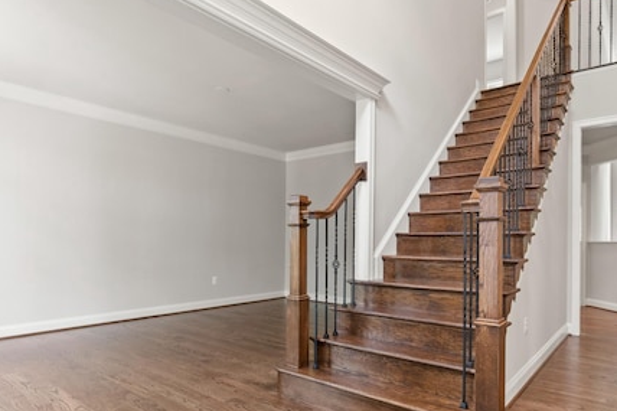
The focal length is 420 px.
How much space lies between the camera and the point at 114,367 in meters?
3.38

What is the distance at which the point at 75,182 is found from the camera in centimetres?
509

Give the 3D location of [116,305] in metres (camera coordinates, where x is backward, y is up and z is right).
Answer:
(-5.26, -1.26, -2.37)

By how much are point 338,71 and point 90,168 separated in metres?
3.55

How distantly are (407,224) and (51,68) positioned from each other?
12.0 feet

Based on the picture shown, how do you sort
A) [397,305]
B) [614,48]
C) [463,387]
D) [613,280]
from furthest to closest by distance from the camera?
[614,48], [613,280], [397,305], [463,387]

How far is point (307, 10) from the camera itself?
2.98 meters

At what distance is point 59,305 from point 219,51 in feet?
11.0

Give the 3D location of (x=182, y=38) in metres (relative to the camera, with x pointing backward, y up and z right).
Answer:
(-3.58, 1.33, -1.00)

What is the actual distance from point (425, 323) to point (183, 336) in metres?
2.84

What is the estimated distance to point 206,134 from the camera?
6.42 m

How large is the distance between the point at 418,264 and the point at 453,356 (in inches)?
35.7

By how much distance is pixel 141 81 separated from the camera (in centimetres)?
451

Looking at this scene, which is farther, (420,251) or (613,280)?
(613,280)

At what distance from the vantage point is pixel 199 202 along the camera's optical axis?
6.32 metres

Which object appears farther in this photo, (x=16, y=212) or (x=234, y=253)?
(x=234, y=253)

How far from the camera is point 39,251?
4736 mm

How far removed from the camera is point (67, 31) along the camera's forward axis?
353 centimetres

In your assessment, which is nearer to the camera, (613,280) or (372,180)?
(372,180)

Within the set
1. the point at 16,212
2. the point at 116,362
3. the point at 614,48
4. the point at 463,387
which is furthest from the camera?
the point at 614,48

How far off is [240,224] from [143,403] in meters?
4.34

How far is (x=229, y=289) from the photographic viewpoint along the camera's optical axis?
658cm

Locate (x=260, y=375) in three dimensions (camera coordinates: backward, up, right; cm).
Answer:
(-308, -129, -36)
